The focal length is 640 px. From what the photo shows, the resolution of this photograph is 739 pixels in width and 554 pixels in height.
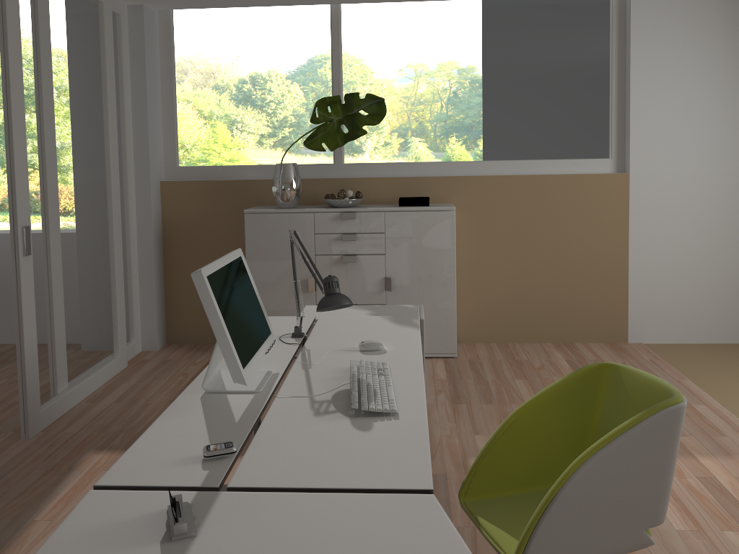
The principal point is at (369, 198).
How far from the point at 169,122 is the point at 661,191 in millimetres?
3836

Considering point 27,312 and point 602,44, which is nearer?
point 27,312

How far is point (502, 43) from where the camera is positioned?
4886 mm

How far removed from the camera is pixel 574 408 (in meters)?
1.95

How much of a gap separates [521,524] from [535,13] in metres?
3.98

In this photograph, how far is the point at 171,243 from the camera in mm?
5030

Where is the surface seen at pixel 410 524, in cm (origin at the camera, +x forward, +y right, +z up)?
(131, 9, -68)

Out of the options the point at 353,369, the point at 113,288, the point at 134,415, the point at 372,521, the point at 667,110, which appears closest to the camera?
the point at 372,521

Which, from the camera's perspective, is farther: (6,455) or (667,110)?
(667,110)

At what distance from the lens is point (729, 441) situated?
318 centimetres

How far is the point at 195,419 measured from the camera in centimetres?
187

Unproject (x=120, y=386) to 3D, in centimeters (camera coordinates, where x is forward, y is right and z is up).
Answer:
(414, -162, -122)

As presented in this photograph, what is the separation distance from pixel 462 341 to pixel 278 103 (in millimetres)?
2355

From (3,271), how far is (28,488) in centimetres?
278

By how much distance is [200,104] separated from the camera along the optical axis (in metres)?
5.05

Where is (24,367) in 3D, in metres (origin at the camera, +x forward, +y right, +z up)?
(3.33, -1.81, -0.89)

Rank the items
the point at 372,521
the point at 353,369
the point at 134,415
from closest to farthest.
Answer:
1. the point at 372,521
2. the point at 353,369
3. the point at 134,415

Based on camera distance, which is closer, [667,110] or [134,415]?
[134,415]

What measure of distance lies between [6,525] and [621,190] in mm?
4266

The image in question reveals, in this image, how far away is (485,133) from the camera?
4.94 m

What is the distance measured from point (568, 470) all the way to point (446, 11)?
3.93 meters

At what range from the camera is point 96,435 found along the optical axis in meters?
3.40

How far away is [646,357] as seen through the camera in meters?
4.52
